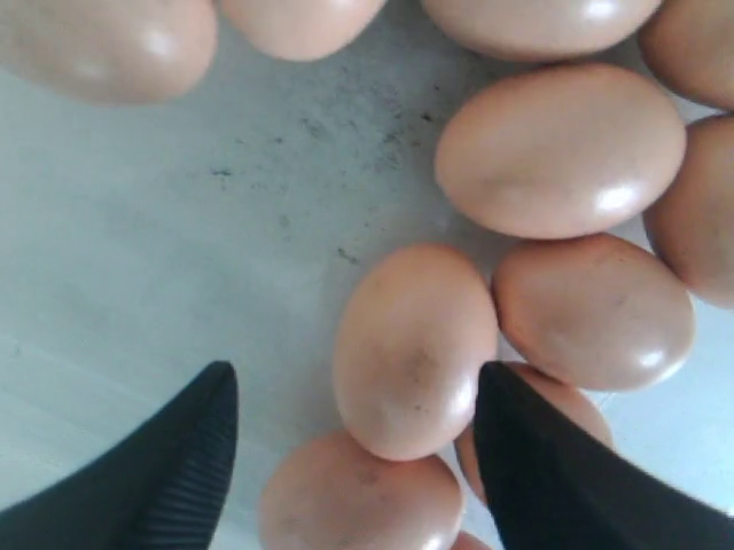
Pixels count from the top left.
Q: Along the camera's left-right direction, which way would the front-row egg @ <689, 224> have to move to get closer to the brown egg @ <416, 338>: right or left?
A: left
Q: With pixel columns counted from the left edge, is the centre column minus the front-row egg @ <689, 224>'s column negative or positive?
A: negative
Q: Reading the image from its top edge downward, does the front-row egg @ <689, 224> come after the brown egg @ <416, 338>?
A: no
